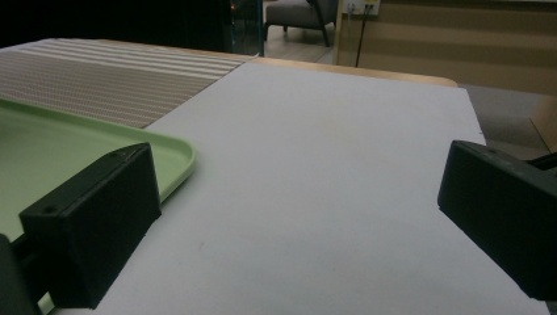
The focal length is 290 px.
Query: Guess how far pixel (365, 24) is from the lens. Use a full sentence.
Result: The camera is separated from pixel (365, 24) by 54.7 in.
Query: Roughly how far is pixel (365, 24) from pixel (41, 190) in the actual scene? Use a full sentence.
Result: The vector from pixel (365, 24) to pixel (41, 190) has a length of 58.8 in.
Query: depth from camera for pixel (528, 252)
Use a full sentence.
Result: Pixel (528, 252) sits 2.4 in from the camera.
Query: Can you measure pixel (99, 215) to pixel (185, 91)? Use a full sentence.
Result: Pixel (99, 215) and pixel (185, 91) are 13.1 in apart.
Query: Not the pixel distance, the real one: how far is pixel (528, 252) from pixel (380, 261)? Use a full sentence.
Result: Pixel (380, 261) lies at a distance from pixel (528, 252) of about 4.2 in.
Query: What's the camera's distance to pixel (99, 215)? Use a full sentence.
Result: The picture puts pixel (99, 215) at a depth of 2.5 in.
